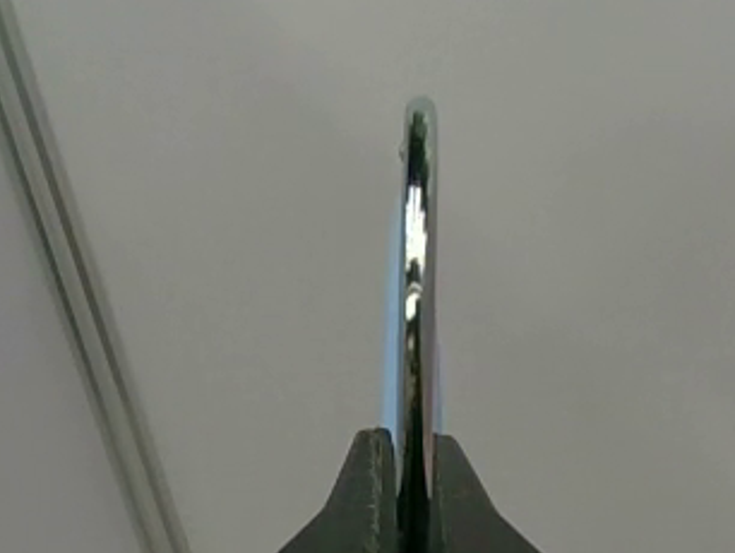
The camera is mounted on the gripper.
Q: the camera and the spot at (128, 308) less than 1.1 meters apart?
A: Yes
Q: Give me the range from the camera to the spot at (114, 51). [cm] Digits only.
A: 72.1
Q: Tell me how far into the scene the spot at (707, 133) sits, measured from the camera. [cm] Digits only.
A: 54.4
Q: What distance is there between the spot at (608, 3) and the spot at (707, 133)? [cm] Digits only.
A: 9.5
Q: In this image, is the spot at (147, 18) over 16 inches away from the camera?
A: Yes
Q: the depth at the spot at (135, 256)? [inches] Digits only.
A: 30.5
